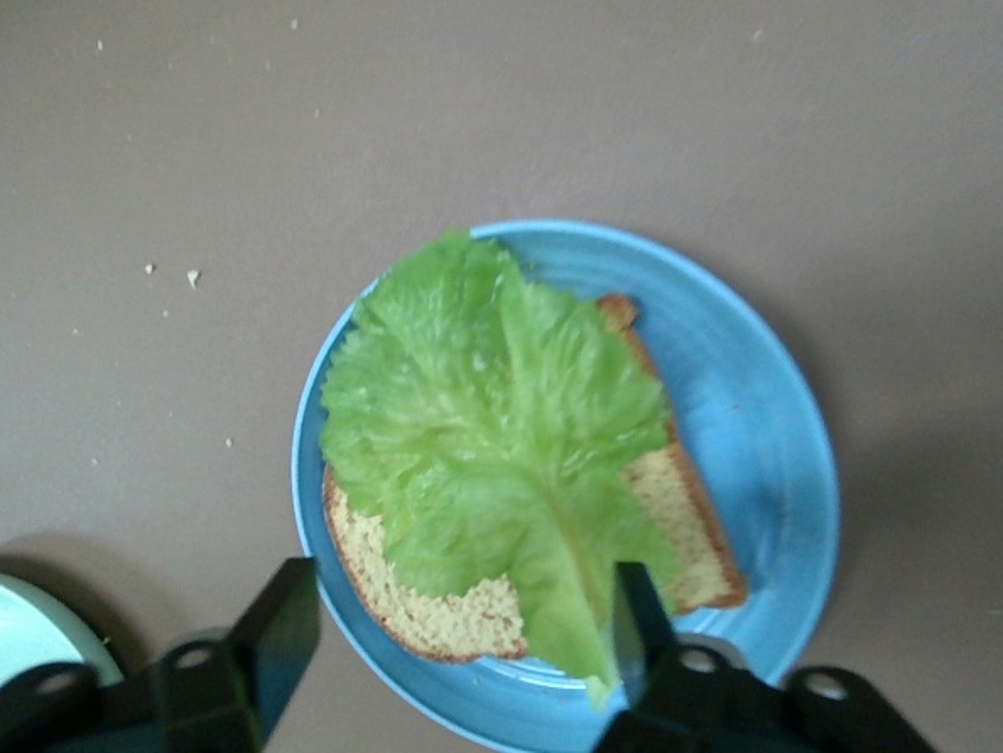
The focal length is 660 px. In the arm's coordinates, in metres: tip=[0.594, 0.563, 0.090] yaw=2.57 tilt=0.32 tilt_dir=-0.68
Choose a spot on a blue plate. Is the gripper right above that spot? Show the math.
Blue plate: pixel (752, 427)
Where the gripper would land: (532, 519)
Gap right in the image ≈ 0.069 m
Gap up in the image ≈ 0.028 m
Image right, in the arm's axes = (cos(yaw), sin(yaw)) = (cos(2.57), sin(2.57)) = (-0.841, 0.541)
Image up, in the arm's axes = (-sin(yaw), cos(yaw)) = (-0.541, -0.841)
Move = gap right × image right + gap up × image up = 0.069 × (-0.841, 0.541) + 0.028 × (-0.541, -0.841) = (-0.073, 0.014) m
New position = tip + move = (0.594, 0.563) + (-0.073, 0.014) = (0.521, 0.577) m
Length of the move = √((-0.073)² + 0.014²) = 0.074 m
Lined up (within 0.02 m)? 0.074 ≥ 0.02, so no
